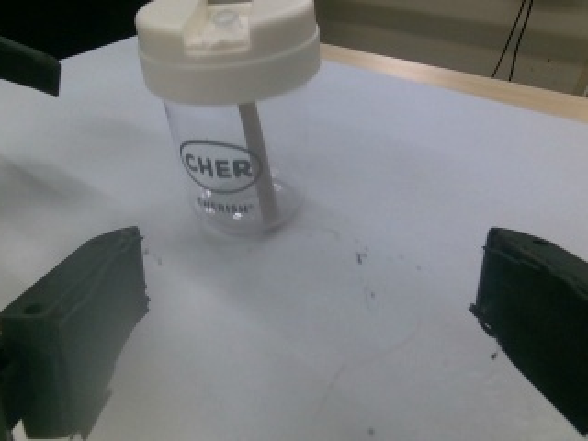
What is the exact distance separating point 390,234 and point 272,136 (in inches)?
3.39

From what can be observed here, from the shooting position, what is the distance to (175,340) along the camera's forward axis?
0.17 metres

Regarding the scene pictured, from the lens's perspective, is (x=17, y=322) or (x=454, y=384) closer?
(x=17, y=322)

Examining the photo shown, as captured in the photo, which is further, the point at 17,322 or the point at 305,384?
the point at 305,384

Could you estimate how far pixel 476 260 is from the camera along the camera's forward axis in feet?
0.68

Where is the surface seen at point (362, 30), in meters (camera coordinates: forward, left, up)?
(1.485, -0.253, 0.704)

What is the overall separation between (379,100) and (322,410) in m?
0.27

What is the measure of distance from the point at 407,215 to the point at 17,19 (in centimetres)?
81.1

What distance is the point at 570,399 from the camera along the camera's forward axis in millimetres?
74

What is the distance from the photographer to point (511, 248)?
3.40 inches

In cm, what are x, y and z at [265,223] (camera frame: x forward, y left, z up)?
(22.3, 1.6, -0.1)

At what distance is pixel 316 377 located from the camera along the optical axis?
0.529ft

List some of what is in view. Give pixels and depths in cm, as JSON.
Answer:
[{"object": "straw", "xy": [263, 171], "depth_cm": 19.5}]

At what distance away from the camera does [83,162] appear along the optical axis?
29.1 cm

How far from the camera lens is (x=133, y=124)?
0.33 meters

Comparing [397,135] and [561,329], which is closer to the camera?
[561,329]

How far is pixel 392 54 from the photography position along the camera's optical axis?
147.8 centimetres

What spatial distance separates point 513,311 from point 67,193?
0.27 m
